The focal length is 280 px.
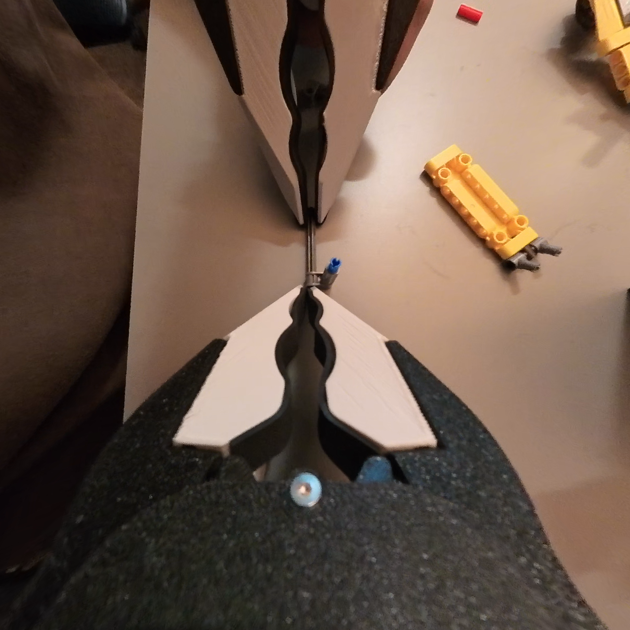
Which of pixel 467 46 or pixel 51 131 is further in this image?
pixel 467 46

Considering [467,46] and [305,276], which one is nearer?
[305,276]

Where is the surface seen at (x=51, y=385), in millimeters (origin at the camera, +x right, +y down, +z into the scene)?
(-119, 32, 123)

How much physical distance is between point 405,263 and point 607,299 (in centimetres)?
11.6

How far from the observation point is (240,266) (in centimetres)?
15.8

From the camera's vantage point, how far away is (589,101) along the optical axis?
0.18 metres

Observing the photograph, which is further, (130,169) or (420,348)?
(130,169)

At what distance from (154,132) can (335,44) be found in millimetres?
124

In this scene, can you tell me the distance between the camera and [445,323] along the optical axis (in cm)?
15.5

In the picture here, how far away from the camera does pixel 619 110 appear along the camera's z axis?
0.18m

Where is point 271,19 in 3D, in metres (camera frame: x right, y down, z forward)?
(-0.017, -0.116, 0.107)

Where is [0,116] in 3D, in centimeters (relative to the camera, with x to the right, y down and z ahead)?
(-14.7, -9.3, 12.7)

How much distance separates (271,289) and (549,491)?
177 millimetres

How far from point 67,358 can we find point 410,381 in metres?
0.15

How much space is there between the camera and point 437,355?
152 mm

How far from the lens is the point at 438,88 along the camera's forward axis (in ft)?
0.59

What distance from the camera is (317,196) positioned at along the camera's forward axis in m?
0.15

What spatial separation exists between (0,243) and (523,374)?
258 millimetres

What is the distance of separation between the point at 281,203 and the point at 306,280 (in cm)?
5.1

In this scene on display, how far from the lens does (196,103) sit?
0.574 feet

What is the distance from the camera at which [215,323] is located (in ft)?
0.50
